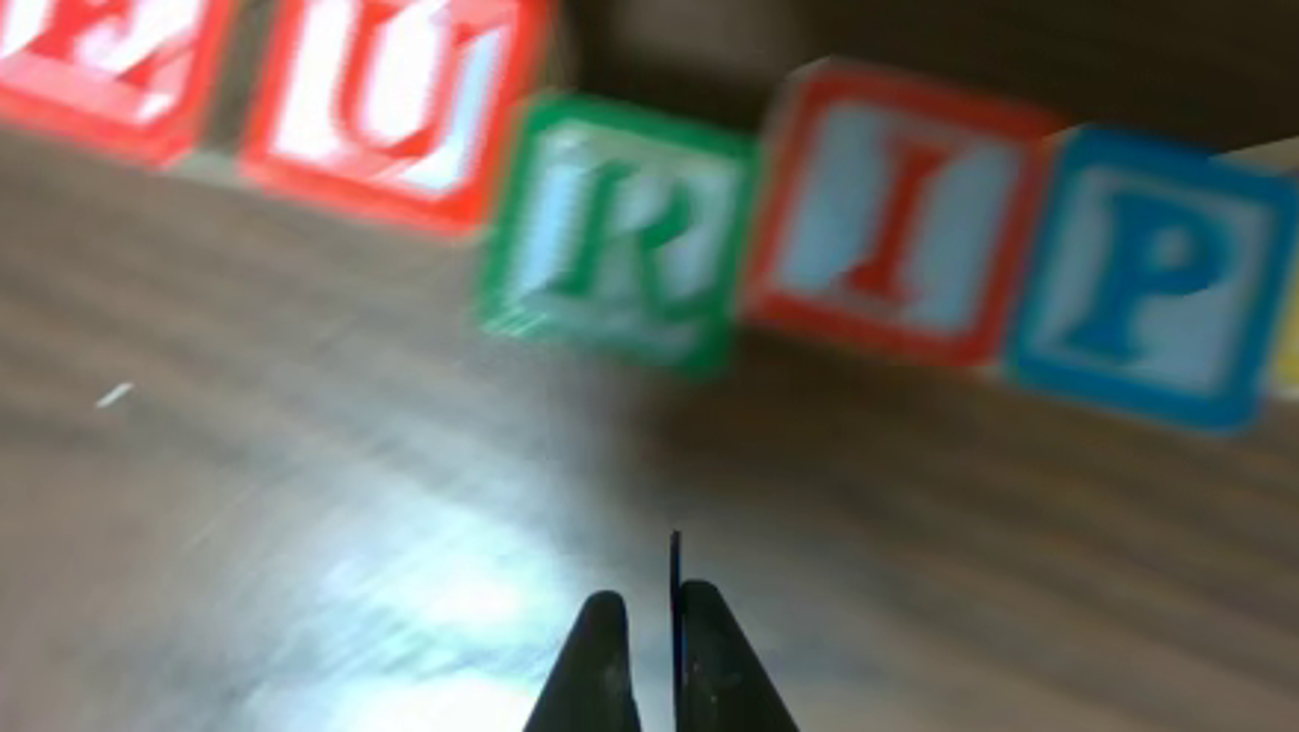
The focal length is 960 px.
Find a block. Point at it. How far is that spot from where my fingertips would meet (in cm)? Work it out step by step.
Where the fingertips would meet: at (629, 677), depth ≈ 9.5 cm
Block: at (618, 240), depth ≈ 11.1 cm
Forward = object depth - fingertip depth = 11.1 - 9.5 = 1.6 cm
Right of the fingertips ≈ -0.1 cm
Down from the fingertips ≈ -4.5 cm
Total distance = sqrt(forward^2 + right^2 + down^2) = sqrt(1.6^2 + (-0.1)^2 + (-4.5)^2) = 4.8 cm
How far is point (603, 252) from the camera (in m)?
0.111
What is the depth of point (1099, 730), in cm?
14.0
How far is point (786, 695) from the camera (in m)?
0.143
